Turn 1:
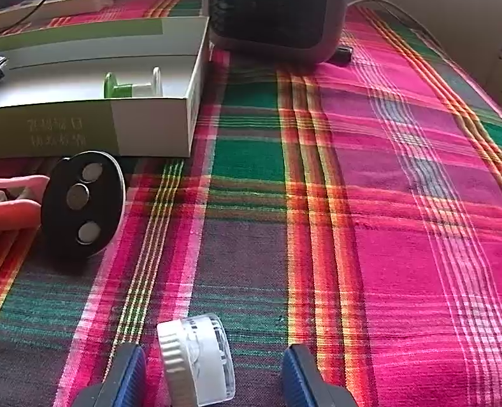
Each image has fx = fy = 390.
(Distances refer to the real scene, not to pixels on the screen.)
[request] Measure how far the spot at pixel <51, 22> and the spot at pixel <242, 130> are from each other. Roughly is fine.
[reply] It's about 37 cm.
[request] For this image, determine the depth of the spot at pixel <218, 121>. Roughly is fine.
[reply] It's roughly 23 cm from the lens.
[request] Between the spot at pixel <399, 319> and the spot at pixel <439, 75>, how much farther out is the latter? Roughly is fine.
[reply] The spot at pixel <439, 75> sits 21 cm further back.
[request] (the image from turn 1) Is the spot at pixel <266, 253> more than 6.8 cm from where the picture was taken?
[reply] yes
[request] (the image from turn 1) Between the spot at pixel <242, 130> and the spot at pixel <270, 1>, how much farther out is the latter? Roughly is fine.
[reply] Roughly 5 cm.
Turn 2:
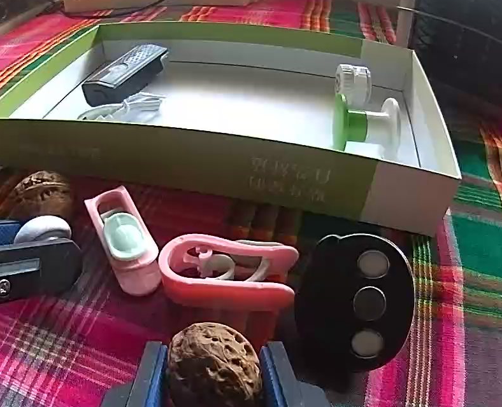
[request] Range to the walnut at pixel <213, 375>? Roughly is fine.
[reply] Its depth is about 9 cm.
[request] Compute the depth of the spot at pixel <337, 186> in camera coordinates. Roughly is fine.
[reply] The camera is 16 cm from the spot at pixel <337, 186>.
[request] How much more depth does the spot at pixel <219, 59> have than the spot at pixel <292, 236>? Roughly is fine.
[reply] 12 cm, approximately.
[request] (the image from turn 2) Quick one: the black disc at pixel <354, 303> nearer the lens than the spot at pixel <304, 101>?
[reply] yes
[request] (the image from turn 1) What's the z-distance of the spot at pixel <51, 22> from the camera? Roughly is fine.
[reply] The depth is 42 cm.
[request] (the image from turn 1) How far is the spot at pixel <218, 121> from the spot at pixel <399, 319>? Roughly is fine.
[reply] Estimated: 15 cm.
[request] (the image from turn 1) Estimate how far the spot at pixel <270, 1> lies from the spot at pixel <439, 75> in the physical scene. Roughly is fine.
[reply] Best guess: 19 cm.
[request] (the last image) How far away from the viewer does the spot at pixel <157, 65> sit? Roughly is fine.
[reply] It's roughly 26 cm from the lens.
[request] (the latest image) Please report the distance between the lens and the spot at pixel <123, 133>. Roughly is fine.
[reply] Its depth is about 16 cm.
